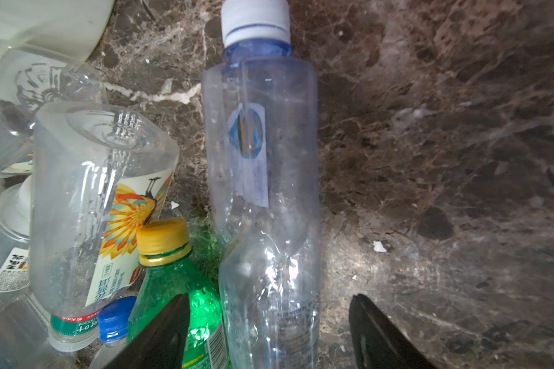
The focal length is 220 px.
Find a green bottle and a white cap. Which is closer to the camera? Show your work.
Green bottle: at (172, 278), depth ≈ 13.6 cm
White cap: at (256, 9), depth ≈ 9.0 cm
Depths: 9.0 < 13.6
Closer to the camera: white cap
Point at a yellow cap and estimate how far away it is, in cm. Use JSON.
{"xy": [162, 236], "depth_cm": 13.0}
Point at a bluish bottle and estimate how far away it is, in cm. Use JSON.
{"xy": [258, 90], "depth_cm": 8.9}
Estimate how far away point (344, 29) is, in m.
0.116
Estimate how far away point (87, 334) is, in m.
0.188
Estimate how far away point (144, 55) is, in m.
0.161
